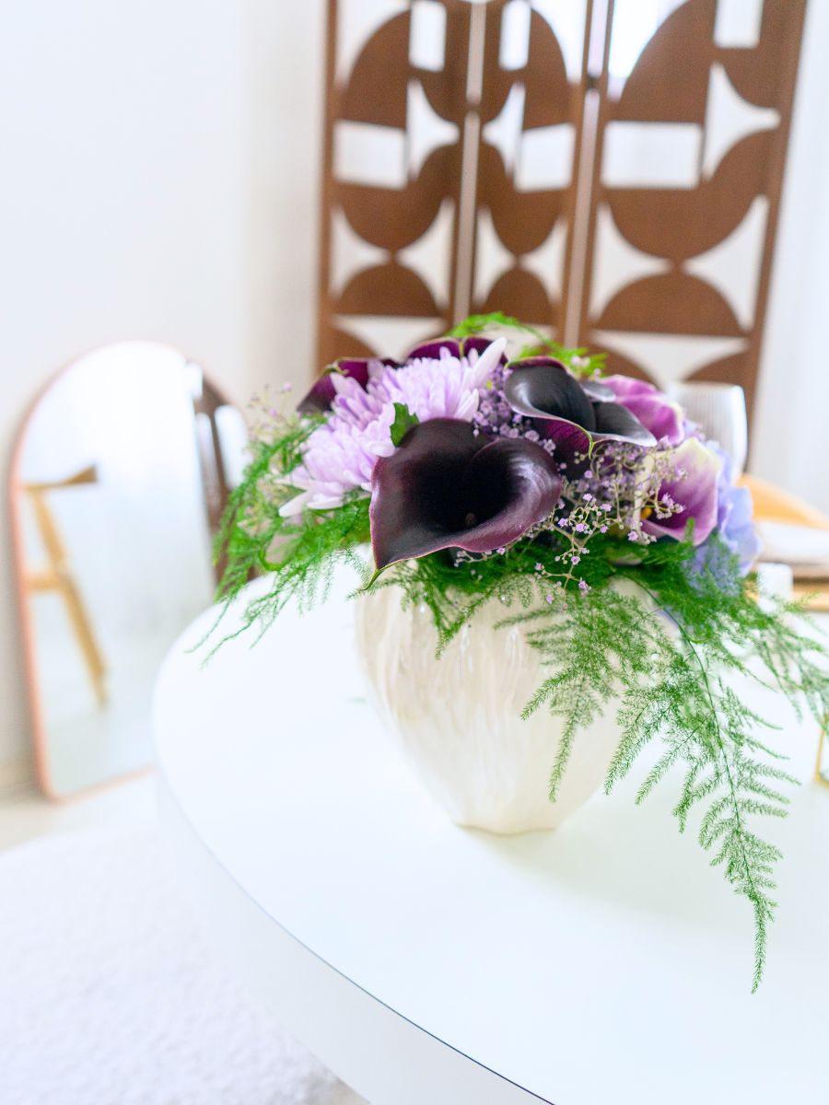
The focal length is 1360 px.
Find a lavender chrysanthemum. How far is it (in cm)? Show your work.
Pixel: (375, 418)
Edge pixels: (280, 510), (501, 338)
Span in pixels = √((501 - 280)² + (510 - 338)²) = 280 px
Real span ≈ 17.8 cm
Distance = focal length × real span / span in pixels = 1360 × 17.8 / 280 = 86.5 cm
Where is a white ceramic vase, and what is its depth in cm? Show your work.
Pixel: (476, 717)
Edge pixels: (357, 600), (571, 810)
Span in pixels = √((571 - 357)² + (810 - 600)²) = 300 px
Real span ≈ 19.8 cm
Distance = focal length × real span / span in pixels = 1360 × 19.8 / 300 = 89.8 cm
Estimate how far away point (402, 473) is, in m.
0.81
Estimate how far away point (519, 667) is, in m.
0.87
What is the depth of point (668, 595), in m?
0.87
